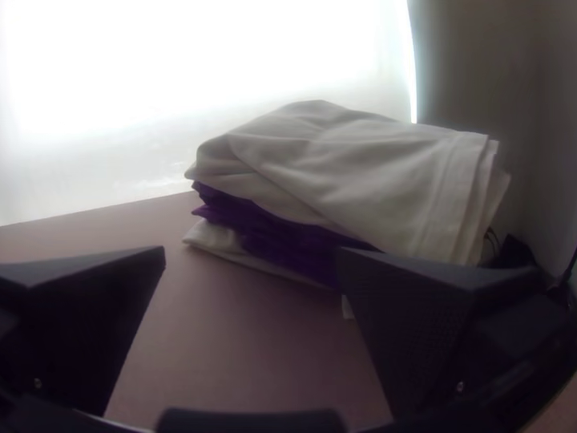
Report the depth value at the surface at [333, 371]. about 19.1 cm
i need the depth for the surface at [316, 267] about 24.0 cm
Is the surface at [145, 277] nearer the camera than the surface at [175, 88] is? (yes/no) yes
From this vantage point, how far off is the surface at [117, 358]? about 6.2 cm
